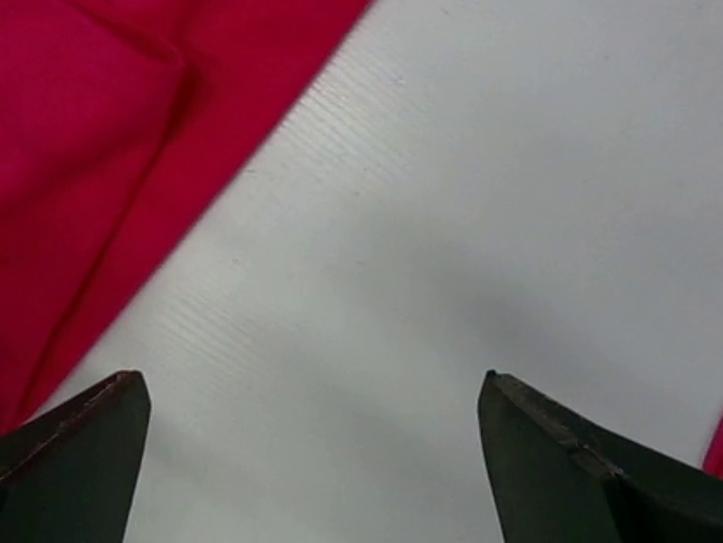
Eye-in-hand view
Question: delta depth point (x=371, y=348) vs point (x=78, y=405)? Use inches. Leave out the unit.
Answer: 7.3

Question: If I'm looking through this camera, how far away is the red shirt located at (x=40, y=108)? Use inches. Leave out the unit.
Answer: 11.2

Question: Work out how far point (x=97, y=325) is from the camera's viewpoint. Use inches. Leave out the unit.
Answer: 11.8

Question: Has point (x=294, y=4) got more than 30 inches of space between it and the camera? Reply YES or NO.
Answer: NO

Question: Is point (x=324, y=284) more distant from the camera than 6 inches? Reply YES or NO.
Answer: YES

Question: Point (x=296, y=144) is how far from the camera? Use inches. Leave out the unit.
Answer: 11.5

Question: How far into the scene is point (x=578, y=244), counting from the camera? Use inches. Leave out the unit.
Answer: 11.7

